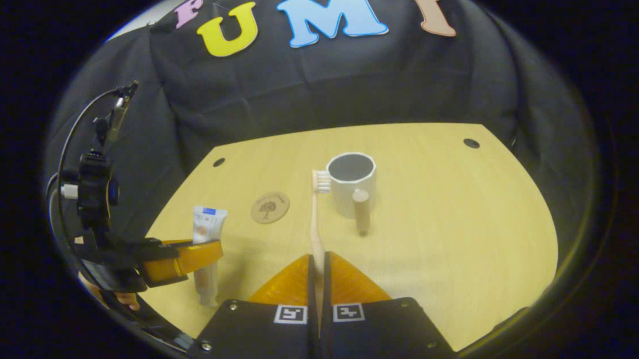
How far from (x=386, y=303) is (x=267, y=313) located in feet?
0.187

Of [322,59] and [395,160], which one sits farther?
[322,59]

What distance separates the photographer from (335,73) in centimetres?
54.6

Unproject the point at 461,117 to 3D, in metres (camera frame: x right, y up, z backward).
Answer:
(0.552, 0.275, -0.514)

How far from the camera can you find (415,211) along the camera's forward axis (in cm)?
29.9

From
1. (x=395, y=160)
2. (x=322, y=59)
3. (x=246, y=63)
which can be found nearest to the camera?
(x=395, y=160)

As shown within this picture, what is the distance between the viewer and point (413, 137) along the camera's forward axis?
0.484 metres

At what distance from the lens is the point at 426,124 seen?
0.528 metres

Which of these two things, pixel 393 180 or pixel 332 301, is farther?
pixel 393 180

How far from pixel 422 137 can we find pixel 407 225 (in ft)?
1.122

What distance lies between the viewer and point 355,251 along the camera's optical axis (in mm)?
268

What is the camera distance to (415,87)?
1.644ft

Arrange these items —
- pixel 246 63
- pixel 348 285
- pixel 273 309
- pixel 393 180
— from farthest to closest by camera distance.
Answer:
pixel 246 63
pixel 393 180
pixel 348 285
pixel 273 309

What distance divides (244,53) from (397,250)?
2.910ft

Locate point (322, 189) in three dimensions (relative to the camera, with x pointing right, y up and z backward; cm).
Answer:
(0.3, -1.1, -17.3)

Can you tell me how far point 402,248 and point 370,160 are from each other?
173 mm

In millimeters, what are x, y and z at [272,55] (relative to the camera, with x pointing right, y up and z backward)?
(-178, 546, -535)

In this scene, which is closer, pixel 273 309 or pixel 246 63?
pixel 273 309

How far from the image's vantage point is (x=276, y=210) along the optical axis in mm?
371

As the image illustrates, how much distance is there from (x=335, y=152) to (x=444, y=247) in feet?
1.256

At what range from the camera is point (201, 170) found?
0.604m

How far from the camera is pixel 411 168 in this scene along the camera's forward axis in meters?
0.388

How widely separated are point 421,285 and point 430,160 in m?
0.330
